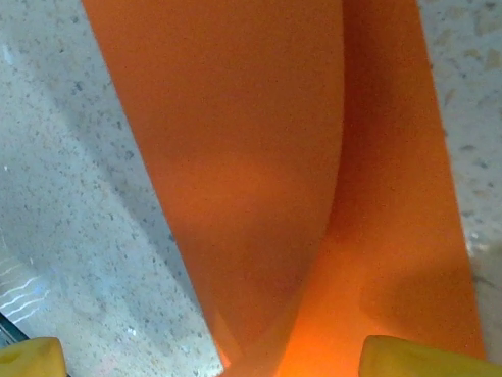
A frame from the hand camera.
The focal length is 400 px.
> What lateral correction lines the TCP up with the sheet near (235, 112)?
Right by 6 millimetres.
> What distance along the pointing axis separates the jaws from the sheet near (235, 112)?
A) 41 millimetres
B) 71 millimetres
A
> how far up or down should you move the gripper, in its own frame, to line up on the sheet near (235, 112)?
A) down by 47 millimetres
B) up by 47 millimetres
B
